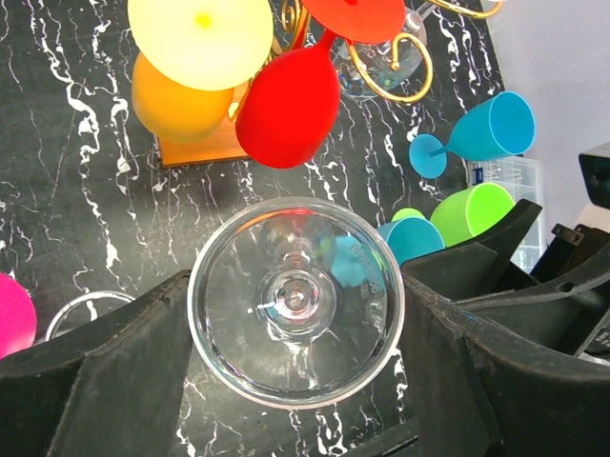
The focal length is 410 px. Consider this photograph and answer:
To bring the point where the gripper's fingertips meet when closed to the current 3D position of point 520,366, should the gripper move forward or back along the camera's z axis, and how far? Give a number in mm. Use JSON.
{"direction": "back", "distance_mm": 82}

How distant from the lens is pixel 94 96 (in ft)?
1.634

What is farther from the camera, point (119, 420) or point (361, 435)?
point (361, 435)

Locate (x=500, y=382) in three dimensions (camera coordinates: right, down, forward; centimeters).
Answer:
(3.3, 2.6, 7.0)

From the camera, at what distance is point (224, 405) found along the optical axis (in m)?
0.515

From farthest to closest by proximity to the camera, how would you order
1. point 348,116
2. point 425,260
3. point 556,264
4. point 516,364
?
point 348,116 > point 425,260 > point 556,264 > point 516,364

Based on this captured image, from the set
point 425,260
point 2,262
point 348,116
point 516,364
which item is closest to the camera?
point 516,364

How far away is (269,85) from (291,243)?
22.2 centimetres

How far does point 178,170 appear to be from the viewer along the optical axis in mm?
526

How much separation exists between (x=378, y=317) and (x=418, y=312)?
2.0 cm

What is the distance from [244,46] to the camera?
0.225m

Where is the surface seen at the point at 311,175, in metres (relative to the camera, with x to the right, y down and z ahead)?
(0.009, -0.076, 0.596)

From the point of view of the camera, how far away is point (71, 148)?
1.581ft

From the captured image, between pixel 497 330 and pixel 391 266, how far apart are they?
46mm

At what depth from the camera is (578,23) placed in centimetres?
66.5

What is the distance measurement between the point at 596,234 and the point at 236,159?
0.413 metres

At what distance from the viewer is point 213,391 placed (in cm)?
51.2

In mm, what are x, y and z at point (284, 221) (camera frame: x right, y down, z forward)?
(-7, -2, 139)

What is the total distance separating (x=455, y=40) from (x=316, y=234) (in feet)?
2.408

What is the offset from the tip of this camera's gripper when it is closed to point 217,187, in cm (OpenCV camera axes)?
(-11.2, -7.4, 39.4)

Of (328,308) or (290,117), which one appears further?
(290,117)

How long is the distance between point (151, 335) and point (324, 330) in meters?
0.059

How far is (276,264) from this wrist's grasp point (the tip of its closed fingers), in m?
0.013

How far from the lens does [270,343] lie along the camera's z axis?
0.138 meters

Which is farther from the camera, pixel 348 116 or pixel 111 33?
pixel 348 116

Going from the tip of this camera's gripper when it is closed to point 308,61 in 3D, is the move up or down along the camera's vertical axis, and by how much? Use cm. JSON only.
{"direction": "up", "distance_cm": 14.4}

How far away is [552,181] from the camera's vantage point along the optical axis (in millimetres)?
764
